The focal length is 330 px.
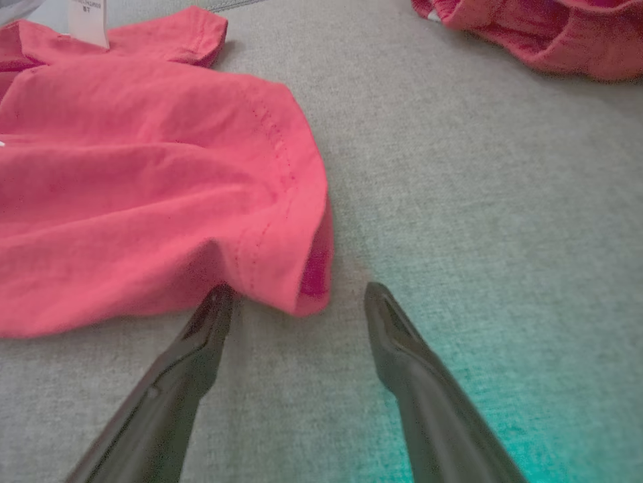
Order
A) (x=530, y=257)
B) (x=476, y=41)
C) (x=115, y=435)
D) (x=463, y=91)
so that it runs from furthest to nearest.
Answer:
(x=476, y=41), (x=463, y=91), (x=530, y=257), (x=115, y=435)

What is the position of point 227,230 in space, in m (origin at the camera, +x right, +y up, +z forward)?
(-0.030, 0.003, 0.103)

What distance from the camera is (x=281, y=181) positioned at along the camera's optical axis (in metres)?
0.126

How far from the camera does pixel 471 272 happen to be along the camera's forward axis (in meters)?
0.105

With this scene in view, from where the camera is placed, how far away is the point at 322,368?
0.092 m

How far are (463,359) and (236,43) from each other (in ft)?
0.730

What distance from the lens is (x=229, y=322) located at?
0.093 meters

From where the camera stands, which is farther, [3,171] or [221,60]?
[221,60]

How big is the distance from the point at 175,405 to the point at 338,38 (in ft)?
0.683

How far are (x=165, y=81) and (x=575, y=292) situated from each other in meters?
0.175

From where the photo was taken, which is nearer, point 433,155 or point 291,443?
point 291,443

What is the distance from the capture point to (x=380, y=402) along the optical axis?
8.7 cm

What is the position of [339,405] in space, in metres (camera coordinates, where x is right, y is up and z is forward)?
(0.005, -0.044, 0.087)

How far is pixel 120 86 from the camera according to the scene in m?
0.151

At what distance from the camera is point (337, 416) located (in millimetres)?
86

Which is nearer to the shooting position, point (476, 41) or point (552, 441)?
point (552, 441)

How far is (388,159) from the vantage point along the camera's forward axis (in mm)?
134

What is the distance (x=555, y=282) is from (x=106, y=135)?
187 millimetres

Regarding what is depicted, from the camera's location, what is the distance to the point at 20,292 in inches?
4.22

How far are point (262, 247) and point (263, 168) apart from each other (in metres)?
0.050

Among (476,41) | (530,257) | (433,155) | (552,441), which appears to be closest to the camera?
(552,441)

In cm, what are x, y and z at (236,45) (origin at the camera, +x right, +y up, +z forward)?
(-5.4, 12.3, 21.3)

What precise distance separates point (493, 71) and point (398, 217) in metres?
0.098
